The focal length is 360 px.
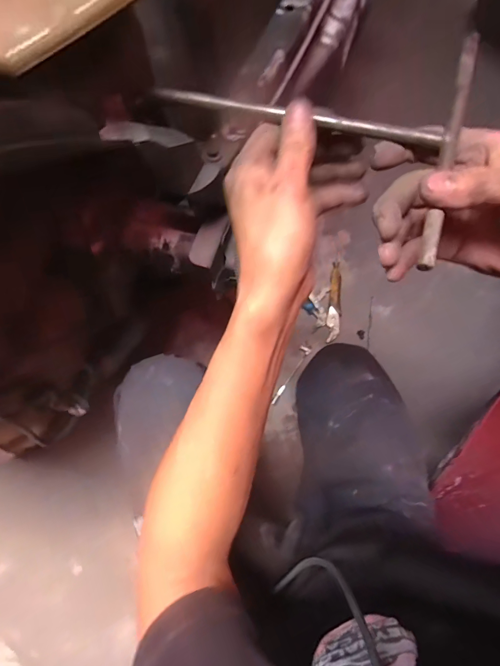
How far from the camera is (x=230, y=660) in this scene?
22.0 cm

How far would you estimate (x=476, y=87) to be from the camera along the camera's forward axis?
3.698 feet

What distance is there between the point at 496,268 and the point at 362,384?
400 mm

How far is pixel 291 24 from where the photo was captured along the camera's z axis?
381 millimetres

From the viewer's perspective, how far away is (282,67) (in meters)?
0.373

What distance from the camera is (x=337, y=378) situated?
2.127ft

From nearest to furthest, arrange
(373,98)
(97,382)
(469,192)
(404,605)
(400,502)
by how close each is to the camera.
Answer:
(469,192) < (404,605) < (400,502) < (97,382) < (373,98)

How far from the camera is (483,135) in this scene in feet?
0.745

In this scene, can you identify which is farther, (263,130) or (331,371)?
(331,371)

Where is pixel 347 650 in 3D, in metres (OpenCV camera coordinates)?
(0.065, 0.212, 0.242)

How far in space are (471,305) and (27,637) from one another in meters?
1.282

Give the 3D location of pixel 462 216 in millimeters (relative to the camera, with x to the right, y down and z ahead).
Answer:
(150, -82, 255)

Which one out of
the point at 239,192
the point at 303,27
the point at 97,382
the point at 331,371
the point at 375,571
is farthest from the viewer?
the point at 331,371

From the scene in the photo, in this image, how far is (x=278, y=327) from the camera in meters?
0.251

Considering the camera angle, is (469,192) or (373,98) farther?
(373,98)

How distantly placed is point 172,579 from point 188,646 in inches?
1.67

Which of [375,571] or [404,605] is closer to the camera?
[404,605]

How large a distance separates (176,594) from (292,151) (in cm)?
31.9

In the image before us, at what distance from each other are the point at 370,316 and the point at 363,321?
0.074ft

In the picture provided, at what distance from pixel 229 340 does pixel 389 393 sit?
46.9cm

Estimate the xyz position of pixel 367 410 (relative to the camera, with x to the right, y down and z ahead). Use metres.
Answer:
(0.194, 0.128, 0.596)

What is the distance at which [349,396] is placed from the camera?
2.039ft

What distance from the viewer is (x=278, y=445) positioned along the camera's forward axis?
2.768ft
